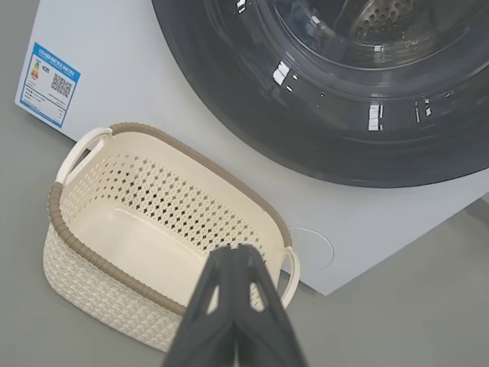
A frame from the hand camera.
Question: What would you say the width of the blue label sticker @ (x=51, y=80) is?
Answer: 7.0 centimetres, roughly.

Question: In terms of distance to the camera, which is greater: the white washing machine or the blue label sticker @ (x=51, y=80)?
Answer: The blue label sticker is farther.

